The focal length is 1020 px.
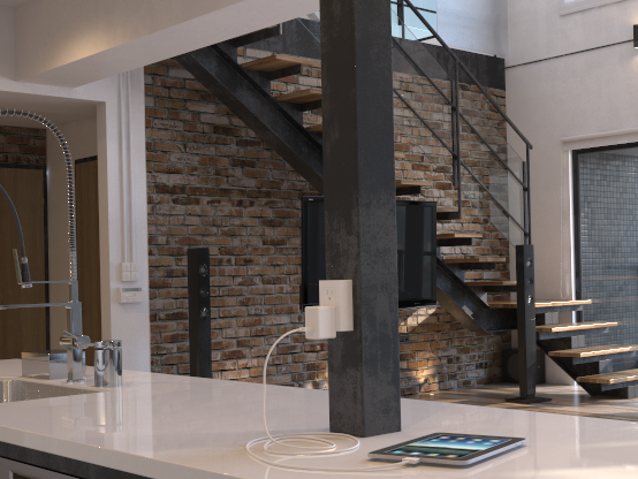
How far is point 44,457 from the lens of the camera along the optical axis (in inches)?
83.3

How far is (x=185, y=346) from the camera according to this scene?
23.2ft

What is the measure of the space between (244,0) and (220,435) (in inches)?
116

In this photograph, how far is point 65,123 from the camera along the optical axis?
8124mm

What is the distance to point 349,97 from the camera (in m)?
1.92

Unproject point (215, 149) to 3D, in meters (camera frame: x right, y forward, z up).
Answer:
(-0.71, 7.28, 0.63)

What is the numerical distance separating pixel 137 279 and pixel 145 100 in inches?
46.7

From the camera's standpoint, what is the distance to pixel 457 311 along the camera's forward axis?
26.5ft

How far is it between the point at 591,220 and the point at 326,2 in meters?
7.01

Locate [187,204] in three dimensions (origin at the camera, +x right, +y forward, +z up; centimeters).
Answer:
(-89, 712, 24)

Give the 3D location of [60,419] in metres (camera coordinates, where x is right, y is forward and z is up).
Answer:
(-0.57, 2.31, -0.40)

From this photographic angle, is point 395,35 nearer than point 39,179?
Yes

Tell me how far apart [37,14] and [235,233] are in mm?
2010

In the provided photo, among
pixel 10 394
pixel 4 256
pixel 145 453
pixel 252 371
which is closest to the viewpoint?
pixel 145 453

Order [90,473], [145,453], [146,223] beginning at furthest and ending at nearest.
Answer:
[146,223], [90,473], [145,453]

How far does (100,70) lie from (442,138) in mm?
2489

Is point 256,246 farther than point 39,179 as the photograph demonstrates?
No

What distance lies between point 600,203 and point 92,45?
4.65 m

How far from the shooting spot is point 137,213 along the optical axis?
6881 mm

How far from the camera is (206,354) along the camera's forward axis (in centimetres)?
669

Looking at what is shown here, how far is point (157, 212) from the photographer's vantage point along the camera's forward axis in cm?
697

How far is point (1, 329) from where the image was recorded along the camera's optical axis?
809 centimetres

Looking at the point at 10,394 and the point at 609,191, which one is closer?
the point at 10,394
